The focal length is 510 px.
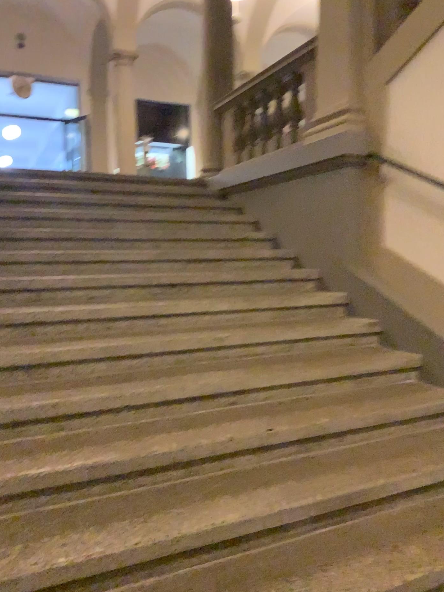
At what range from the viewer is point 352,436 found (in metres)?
2.46

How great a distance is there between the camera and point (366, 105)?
3.45 meters

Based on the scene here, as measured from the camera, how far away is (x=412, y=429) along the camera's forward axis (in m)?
2.54

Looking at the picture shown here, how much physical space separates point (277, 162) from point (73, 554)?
127 inches

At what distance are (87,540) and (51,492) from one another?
306 mm

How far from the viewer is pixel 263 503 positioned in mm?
1880

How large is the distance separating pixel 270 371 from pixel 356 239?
137 cm

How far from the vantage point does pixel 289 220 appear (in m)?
4.08

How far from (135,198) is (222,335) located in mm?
2320

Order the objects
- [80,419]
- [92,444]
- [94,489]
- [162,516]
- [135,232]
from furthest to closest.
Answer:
1. [135,232]
2. [80,419]
3. [92,444]
4. [94,489]
5. [162,516]

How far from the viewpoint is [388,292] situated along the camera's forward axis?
3.33 m

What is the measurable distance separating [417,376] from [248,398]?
3.51ft

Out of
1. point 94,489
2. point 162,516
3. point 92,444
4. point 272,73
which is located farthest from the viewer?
point 272,73

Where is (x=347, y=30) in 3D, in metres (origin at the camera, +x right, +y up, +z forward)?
(0.88, 1.86, 3.55)

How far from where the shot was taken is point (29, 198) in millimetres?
4337

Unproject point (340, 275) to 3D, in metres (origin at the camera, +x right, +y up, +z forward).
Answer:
(0.83, 0.14, 3.59)

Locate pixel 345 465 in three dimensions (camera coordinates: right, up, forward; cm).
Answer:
(52, -72, 218)

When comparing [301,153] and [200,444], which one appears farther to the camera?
[301,153]

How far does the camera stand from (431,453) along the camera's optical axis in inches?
91.0

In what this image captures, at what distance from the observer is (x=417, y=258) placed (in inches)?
123

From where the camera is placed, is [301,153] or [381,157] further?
[301,153]

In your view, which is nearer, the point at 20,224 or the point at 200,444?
the point at 200,444

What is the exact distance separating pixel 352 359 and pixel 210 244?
163 centimetres
